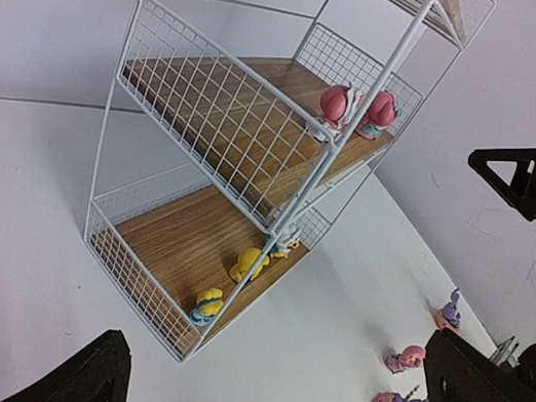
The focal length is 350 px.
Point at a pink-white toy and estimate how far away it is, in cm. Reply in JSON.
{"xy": [340, 99], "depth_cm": 31.8}
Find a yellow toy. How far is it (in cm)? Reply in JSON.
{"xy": [209, 299], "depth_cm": 36.4}
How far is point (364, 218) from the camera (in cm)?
75.8
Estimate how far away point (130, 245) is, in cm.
42.2
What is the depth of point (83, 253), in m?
0.386
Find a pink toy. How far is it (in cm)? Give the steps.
Pixel: (383, 112)
Edges: (366, 137), (394, 96)
Apparent span = √((394 − 366)² + (137 − 96)²) = 50 px
Actual span ≈ 5.6 cm
Depth = focal length × actual span / apparent span = 350 × 5.6 / 50 = 39.2 cm
